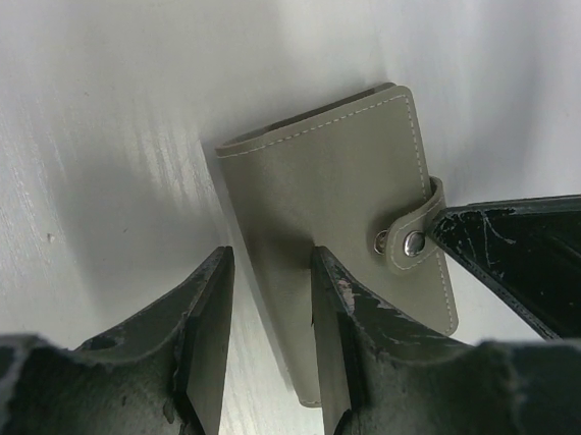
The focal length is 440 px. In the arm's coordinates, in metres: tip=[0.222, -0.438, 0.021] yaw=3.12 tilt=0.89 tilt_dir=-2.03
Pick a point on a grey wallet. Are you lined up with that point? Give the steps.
Grey wallet: at (334, 188)
Spot straight below the gripper: (271, 255)
Offset right in the picture: about 0.021 m
Offset up in the picture: about 0.021 m
Picture right, in the arm's axes = (cos(yaw), sin(yaw)) = (cos(3.12), sin(3.12)) = (-1.000, 0.022)
Picture up, in the arm's axes = (-sin(yaw), cos(yaw)) = (-0.022, -1.000)
Move = offset right * picture right + offset up * picture up = 0.021 * (-1.000, 0.022) + 0.021 * (-0.022, -1.000) = (-0.021, -0.021) m
New position = tip + move = (0.222, -0.438) + (-0.021, -0.021) = (0.201, -0.459) m
Distance to move = sqrt((-0.021)^2 + (-0.021)^2) = 0.030 m
Lined up (within 0.02 m)? 0.030 >= 0.02, so no
